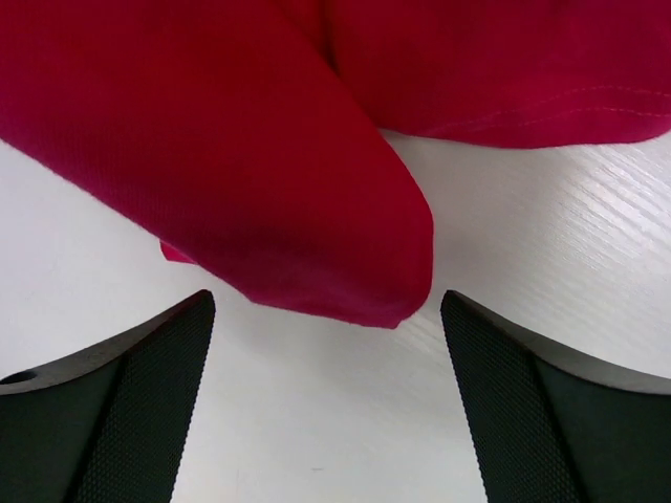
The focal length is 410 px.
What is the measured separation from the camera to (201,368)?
0.138m

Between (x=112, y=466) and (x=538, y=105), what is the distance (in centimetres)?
14.5

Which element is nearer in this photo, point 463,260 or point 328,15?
point 328,15

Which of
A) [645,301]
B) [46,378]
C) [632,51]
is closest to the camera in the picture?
[46,378]

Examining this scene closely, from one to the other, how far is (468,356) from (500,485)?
0.120 feet

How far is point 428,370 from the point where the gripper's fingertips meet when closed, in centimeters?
5.7

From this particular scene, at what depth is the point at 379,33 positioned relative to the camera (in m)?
0.124

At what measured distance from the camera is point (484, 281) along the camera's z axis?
6.04 inches

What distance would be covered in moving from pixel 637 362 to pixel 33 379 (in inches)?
7.01

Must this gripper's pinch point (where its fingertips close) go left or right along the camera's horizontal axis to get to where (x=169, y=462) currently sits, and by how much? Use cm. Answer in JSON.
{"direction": "left", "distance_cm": 4.2}

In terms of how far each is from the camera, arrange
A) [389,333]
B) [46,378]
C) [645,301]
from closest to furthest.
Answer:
[46,378]
[645,301]
[389,333]

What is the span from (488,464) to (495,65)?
0.115m

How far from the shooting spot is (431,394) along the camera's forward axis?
17.5 centimetres

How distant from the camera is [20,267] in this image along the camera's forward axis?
0.239 m

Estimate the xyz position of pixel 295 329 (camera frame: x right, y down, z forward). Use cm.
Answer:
(-1.9, 3.5, 18.8)

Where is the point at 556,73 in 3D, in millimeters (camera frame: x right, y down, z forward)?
(64, -53, 119)

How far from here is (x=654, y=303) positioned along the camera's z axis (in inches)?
5.43

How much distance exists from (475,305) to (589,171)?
0.058 metres

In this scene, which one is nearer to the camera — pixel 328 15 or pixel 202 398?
pixel 328 15

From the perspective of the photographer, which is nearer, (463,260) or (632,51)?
(632,51)

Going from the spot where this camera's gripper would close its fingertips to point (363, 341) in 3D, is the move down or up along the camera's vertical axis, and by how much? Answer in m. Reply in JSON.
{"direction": "down", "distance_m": 0.020}

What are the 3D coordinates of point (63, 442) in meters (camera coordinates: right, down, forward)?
(-0.046, 0.032, 0.068)

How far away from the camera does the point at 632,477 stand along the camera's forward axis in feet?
0.201

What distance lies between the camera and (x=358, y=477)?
20.3cm

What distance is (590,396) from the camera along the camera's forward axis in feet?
0.221

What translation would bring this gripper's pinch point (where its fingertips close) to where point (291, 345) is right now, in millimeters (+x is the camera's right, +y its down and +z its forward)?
(-17, 24, 42)

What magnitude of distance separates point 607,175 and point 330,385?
0.453 ft
